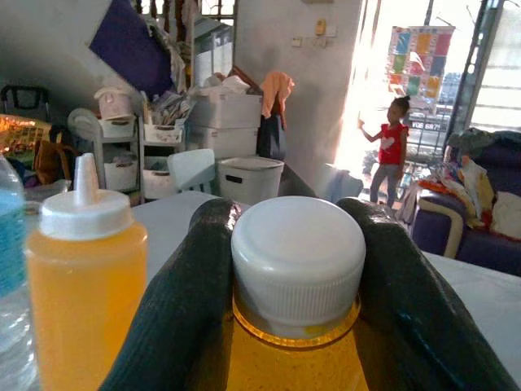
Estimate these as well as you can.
Grasp planning: width of the white cap located at (299, 248)? (Unit: cm) 2.5cm
Can you measure the white cap located at (299, 248) to the orange bottle located at (87, 248)? (Unit: cm) 12.0cm
What's the distance from my viewpoint to the white cap located at (299, 248)? (Unit: cm) 6.4cm
